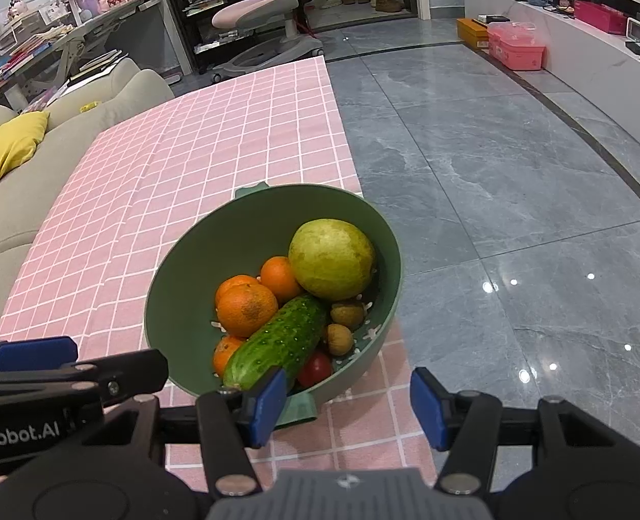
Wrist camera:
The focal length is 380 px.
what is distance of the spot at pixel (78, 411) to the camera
about 3 inches
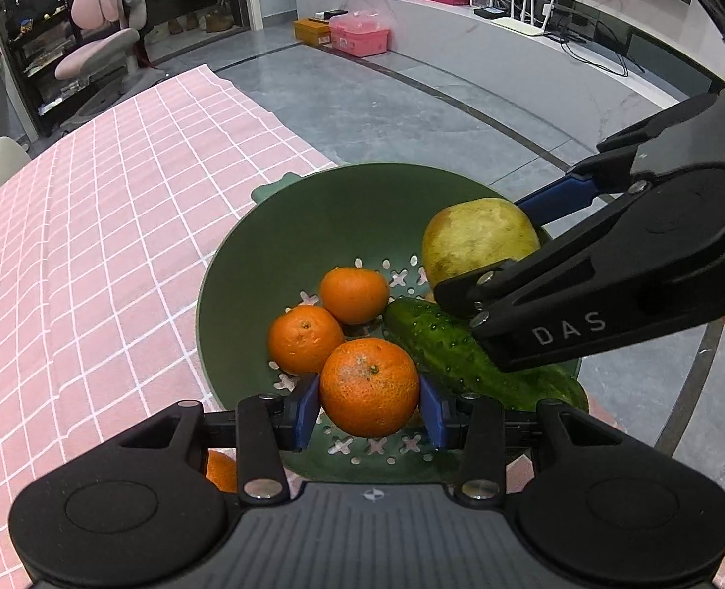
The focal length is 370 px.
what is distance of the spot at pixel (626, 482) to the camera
about 2 inches
